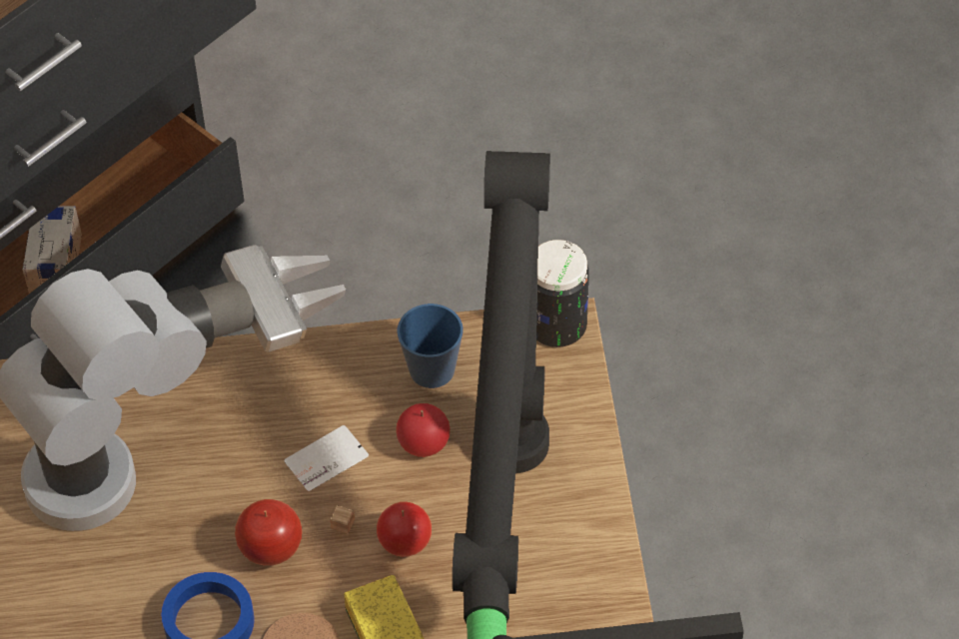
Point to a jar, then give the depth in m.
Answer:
[561,294], 2.943 m

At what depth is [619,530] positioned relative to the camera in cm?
287.8

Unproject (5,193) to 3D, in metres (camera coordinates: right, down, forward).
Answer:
(-0.626, -0.167, 3.302)

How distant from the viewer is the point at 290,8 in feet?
13.830

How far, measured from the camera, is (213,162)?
3.814 metres

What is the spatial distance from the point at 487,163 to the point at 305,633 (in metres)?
0.573

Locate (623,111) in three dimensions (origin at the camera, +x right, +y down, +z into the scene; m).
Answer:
(0.235, -0.339, 4.069)

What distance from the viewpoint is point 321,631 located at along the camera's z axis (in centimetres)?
280.1

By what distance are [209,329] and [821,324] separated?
1257 mm

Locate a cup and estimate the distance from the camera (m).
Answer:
(431, 343), 3.018 m

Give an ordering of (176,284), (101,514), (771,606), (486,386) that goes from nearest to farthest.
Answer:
(486,386) < (101,514) < (771,606) < (176,284)

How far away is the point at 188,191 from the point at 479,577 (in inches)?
51.88

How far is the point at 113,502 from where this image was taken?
2.873 m

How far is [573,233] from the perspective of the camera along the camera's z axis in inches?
154.38

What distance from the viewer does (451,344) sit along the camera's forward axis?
3002 millimetres

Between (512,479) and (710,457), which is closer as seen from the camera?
(512,479)

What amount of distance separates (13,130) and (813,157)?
1373 mm

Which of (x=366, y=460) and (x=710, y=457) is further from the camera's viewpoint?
(x=710, y=457)

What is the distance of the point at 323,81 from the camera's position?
162.09 inches
